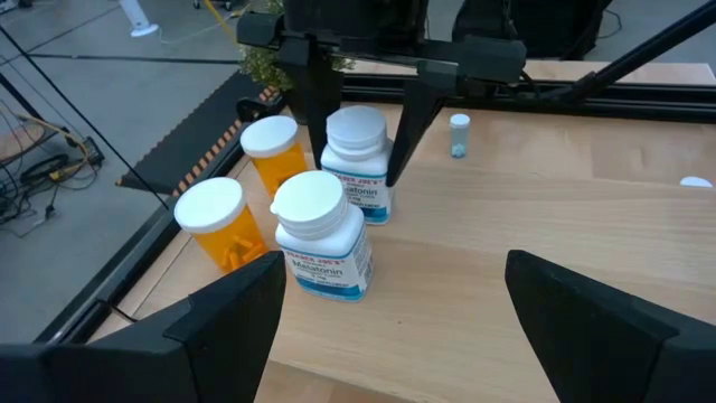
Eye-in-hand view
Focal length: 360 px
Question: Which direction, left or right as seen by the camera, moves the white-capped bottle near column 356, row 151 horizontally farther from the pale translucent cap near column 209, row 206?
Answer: right

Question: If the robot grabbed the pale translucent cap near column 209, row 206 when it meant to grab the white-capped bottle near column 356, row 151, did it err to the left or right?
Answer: left

